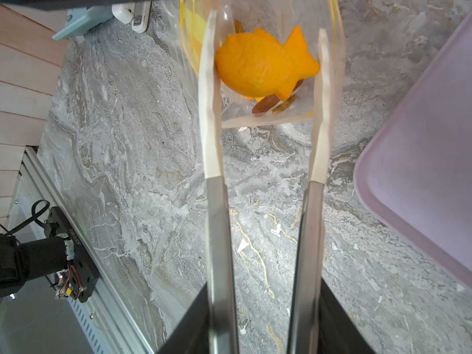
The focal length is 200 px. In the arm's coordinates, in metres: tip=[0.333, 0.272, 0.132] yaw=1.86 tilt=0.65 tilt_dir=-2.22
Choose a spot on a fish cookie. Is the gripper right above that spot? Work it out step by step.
Fish cookie: at (264, 65)
Going straight down, the gripper lands at: (319, 234)
Error right in the image ~ -0.007 m
Error up in the image ~ 0.103 m
Image right, in the arm's axes = (cos(yaw), sin(yaw)) = (cos(1.86), sin(1.86)) = (-0.285, 0.958)
Image up, in the arm's axes = (-sin(yaw), cos(yaw)) = (-0.958, -0.285)
Move = error right * image right + error up * image up = -0.007 * (-0.285, 0.958) + 0.103 * (-0.958, -0.285) = (-0.097, -0.036) m
New position = tip + move = (0.333, 0.272) + (-0.097, -0.036) = (0.236, 0.236) m
Distance to move = sqrt((-0.097)**2 + (-0.036)**2) = 0.103 m
Lined up (within 0.02 m)? 0.103 >= 0.02, so no
